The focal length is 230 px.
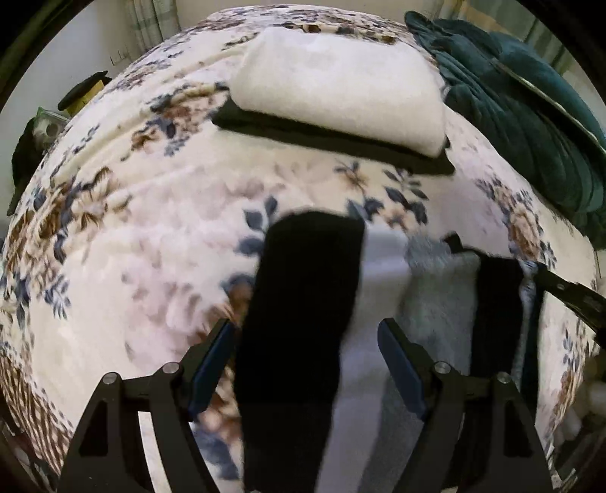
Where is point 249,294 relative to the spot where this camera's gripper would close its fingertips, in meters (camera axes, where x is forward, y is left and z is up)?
(0.062, 0.046, 0.004)

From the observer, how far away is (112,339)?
160mm

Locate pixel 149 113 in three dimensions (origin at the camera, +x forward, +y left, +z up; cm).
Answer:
(25.7, 24.7, 23.4)

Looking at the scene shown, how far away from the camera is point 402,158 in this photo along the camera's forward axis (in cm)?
25.1

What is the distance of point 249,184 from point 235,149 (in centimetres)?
5.7

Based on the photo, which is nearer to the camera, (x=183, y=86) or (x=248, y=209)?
(x=248, y=209)

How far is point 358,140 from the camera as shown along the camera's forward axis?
9.59 inches

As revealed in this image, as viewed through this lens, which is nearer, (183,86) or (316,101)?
(316,101)

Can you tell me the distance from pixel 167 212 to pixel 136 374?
0.17 metres

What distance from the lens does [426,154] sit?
23.9cm

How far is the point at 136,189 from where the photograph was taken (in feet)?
0.70

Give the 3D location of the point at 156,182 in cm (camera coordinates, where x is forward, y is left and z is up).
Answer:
(21.7, 16.9, 8.7)

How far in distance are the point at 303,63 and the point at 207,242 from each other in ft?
0.72

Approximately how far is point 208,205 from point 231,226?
0.04m

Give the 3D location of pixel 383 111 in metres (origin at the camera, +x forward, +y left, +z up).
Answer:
(0.201, -0.085, 0.157)

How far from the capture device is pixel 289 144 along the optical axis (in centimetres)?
25.4

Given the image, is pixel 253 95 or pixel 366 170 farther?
pixel 366 170

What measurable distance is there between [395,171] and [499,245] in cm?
17.9

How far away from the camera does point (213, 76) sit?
0.953 feet

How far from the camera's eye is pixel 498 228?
0.24 m

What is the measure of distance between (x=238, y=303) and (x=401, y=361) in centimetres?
14.4

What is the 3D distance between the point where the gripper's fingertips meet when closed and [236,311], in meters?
0.08

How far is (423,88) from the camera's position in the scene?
0.20m

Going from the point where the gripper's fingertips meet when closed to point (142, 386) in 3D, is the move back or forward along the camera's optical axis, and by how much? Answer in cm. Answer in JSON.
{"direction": "back", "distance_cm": 7.0}

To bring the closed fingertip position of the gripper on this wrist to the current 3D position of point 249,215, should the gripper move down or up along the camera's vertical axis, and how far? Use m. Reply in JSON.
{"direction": "up", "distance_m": 0.076}
